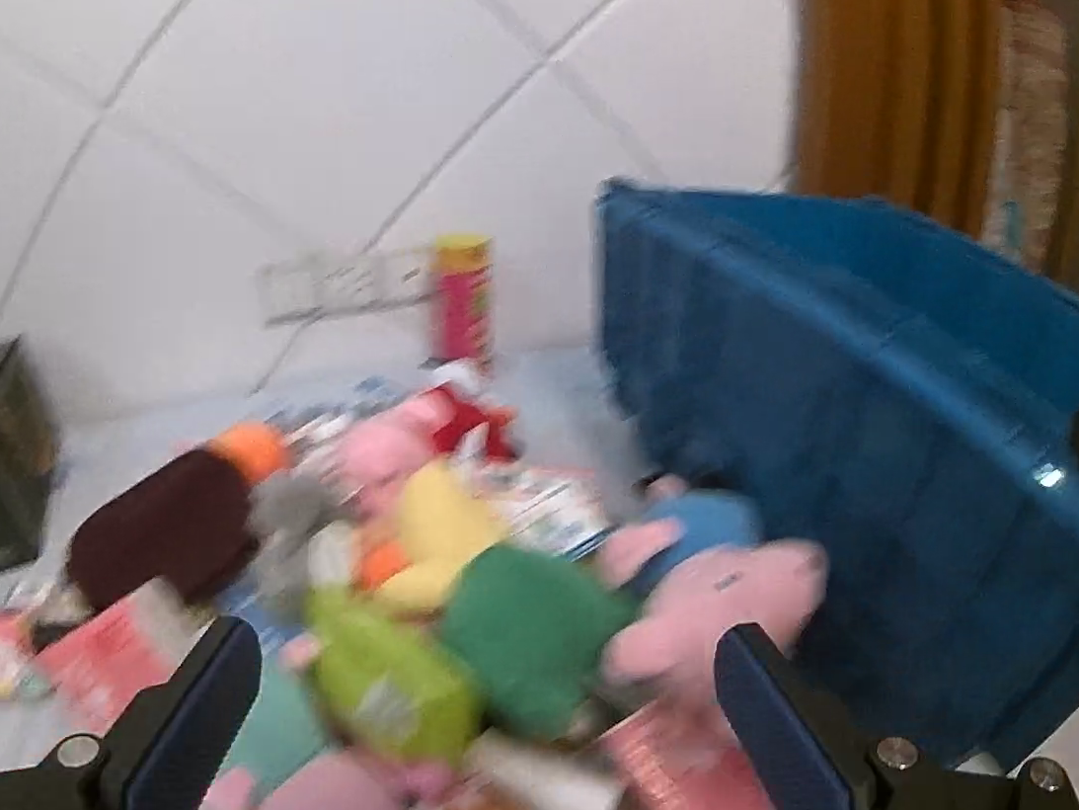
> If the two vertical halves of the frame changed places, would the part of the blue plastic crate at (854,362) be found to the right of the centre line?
no
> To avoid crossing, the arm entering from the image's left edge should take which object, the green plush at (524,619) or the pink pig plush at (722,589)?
the green plush
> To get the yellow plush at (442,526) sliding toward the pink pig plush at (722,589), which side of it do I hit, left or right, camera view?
left
